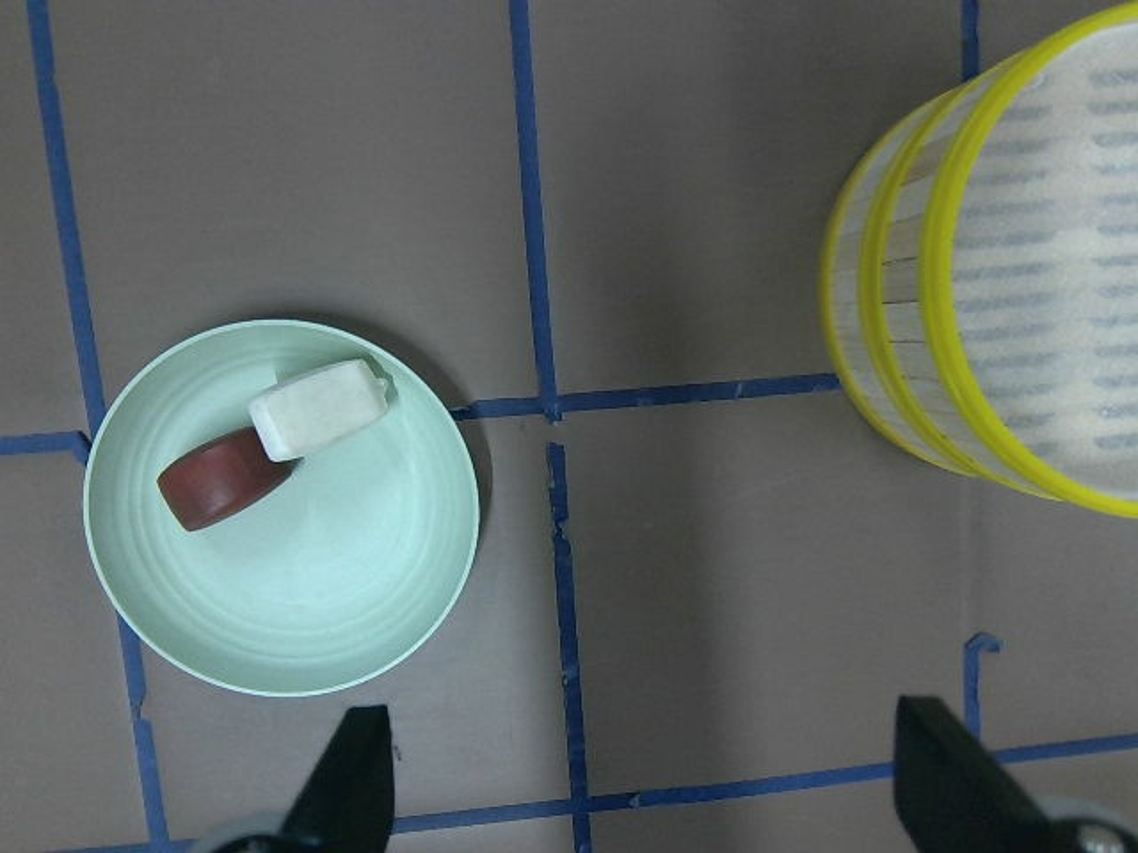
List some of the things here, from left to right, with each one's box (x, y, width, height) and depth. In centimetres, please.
light green plate: [84, 320, 394, 375]; 45.8 cm
dark red block: [156, 426, 136, 105]; 40.9 cm
white block: [249, 359, 139, 103]; 40.0 cm
yellow rimmed white basket: [821, 2, 317, 515]; 37.4 cm

